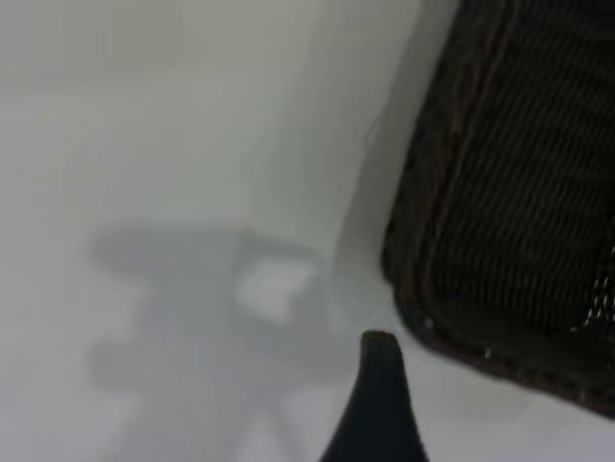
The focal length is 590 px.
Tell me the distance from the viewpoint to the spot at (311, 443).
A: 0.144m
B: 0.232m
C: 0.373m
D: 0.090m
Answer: C
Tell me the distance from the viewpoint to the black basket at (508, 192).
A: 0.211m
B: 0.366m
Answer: B
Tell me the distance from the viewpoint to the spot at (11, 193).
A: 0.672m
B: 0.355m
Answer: B
